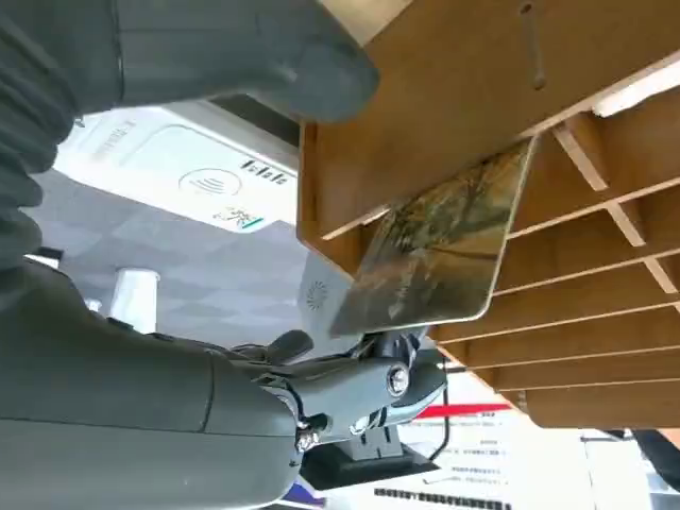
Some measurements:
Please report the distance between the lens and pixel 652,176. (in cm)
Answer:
Around 11.7 centimetres.
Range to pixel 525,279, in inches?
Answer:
Maybe 6.5 inches.
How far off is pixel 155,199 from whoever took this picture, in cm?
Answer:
It's about 23.7 centimetres away.
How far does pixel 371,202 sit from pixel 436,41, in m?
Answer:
0.057 metres or so.
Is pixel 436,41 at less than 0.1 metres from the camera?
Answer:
No
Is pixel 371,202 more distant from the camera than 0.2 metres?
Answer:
No
